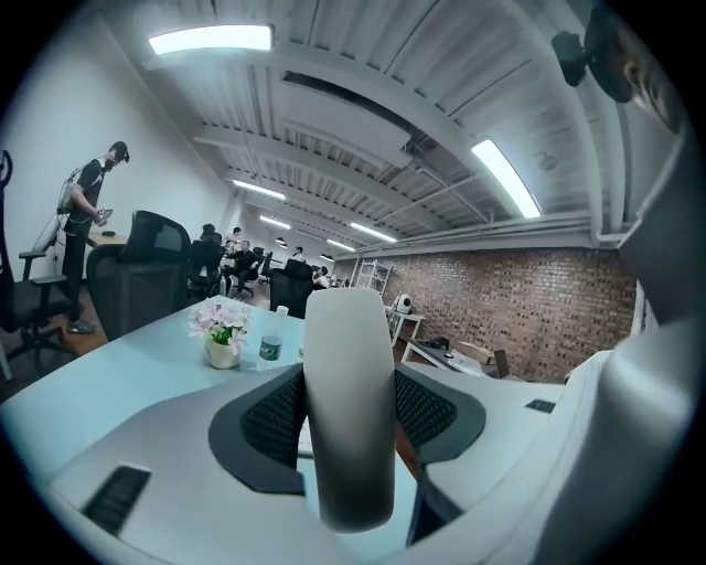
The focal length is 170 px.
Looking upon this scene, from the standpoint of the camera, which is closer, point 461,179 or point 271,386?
point 271,386

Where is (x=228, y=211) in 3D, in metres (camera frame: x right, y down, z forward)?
(-3.415, -1.933, 3.812)

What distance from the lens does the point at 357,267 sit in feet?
18.99

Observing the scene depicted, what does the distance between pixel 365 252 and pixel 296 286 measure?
14.434 feet

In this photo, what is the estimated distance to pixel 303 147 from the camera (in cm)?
229.5

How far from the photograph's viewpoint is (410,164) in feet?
5.85

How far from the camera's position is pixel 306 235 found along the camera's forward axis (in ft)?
16.81

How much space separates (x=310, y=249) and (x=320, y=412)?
215.17 inches

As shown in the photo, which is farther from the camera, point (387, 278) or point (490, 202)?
point (387, 278)

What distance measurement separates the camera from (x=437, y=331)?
10.778ft

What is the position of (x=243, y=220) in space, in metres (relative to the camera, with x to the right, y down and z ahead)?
(-3.388, -1.894, 4.490)

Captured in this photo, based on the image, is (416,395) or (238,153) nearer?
(416,395)

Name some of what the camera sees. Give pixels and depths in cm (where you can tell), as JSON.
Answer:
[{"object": "brick wall", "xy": [520, 309]}, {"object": "white plastic handset", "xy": [350, 407], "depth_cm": 7.9}]

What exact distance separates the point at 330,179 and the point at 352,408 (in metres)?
3.21

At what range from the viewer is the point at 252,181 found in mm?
3193

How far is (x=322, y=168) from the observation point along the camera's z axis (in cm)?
249.7

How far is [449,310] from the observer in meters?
3.19

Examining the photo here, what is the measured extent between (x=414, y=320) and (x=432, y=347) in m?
2.54
